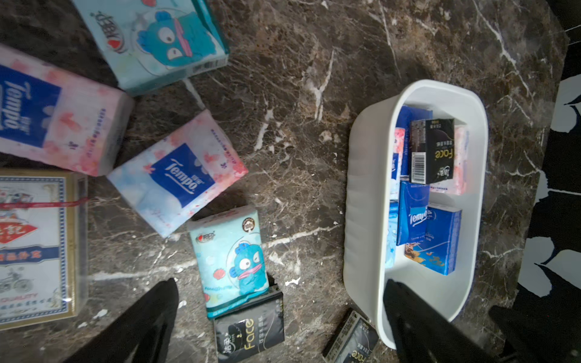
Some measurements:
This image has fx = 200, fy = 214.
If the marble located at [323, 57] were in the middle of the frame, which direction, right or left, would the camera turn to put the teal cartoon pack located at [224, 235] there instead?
left
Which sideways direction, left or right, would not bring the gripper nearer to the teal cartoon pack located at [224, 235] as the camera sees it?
right
